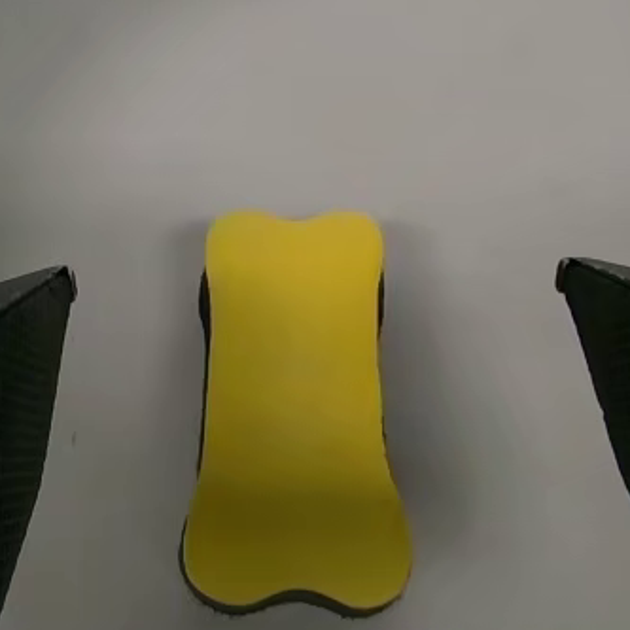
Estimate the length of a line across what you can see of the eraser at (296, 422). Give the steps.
Actual size ≈ 6.8 cm
Endpoints: (296, 220), (296, 600)
Size in pixels = 600 - 220 = 380 px
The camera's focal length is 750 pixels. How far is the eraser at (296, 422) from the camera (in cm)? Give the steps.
Depth = focal length × actual size / size in pixels = 750 × 6.8 / 380 = 13.4 cm
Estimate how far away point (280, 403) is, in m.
0.130
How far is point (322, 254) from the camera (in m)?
0.146
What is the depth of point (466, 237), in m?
0.162
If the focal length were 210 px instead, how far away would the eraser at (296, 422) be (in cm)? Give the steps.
Depth = focal length × actual size / size in pixels = 210 × 6.8 / 380 = 3.8 cm
